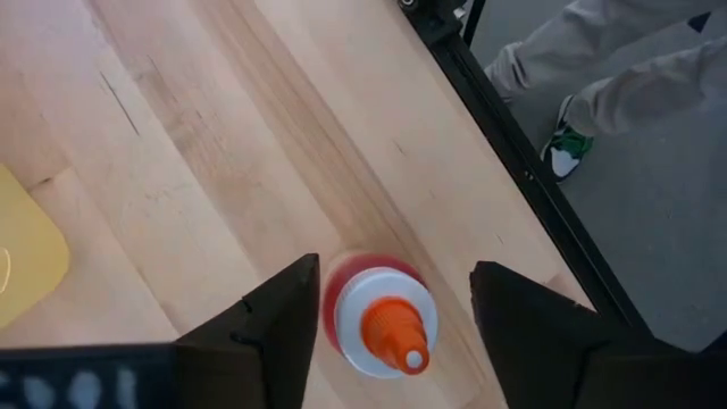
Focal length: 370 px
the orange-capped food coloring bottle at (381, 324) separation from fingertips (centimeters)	2.6
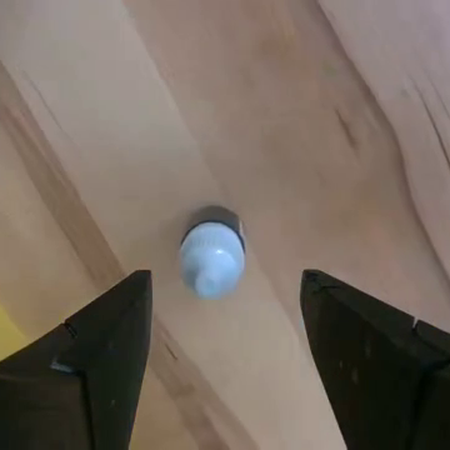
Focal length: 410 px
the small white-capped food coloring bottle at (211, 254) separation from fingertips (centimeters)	1.8
